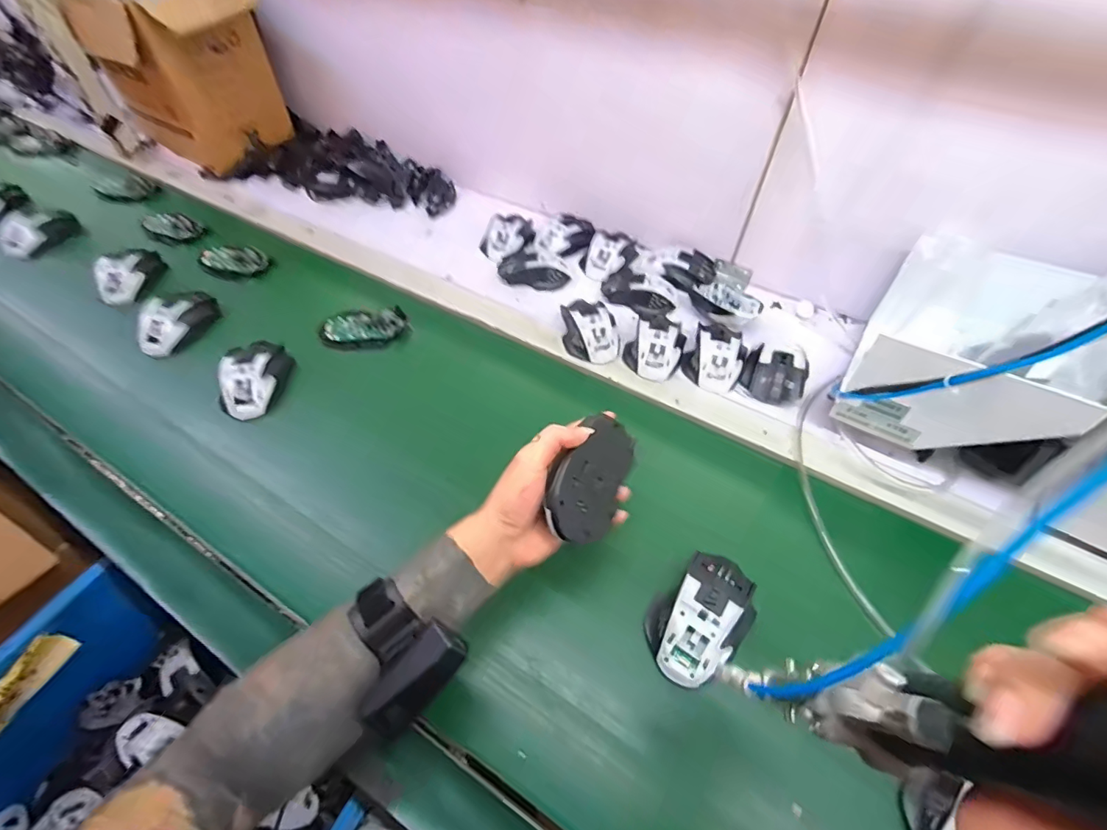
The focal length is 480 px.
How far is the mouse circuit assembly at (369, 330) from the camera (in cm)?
65.9
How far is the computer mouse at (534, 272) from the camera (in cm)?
72.9
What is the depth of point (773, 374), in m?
0.58
